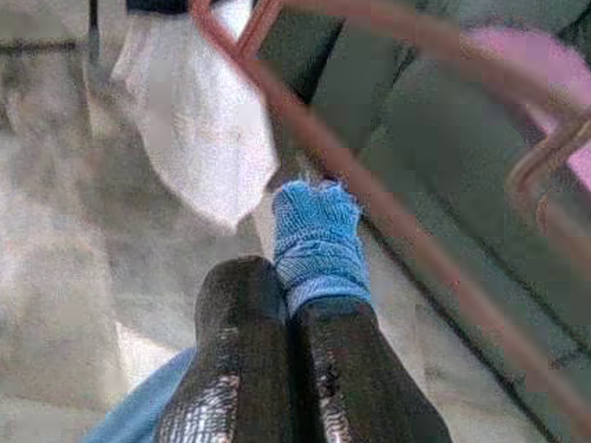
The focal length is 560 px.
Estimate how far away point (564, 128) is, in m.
0.18
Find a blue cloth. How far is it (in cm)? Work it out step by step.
Position in the image: (319, 258)
Opposite edges: (274, 250), (359, 239)
Span in the image = √((359 − 274)² + (250 − 239)²) = 86 px
Actual span ≈ 1.5 cm
Distance from the camera = focal length × actual span ÷ span in the image = 560 × 1.5 ÷ 86 = 9.8 cm
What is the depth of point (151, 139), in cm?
80.1
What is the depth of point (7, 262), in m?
0.86
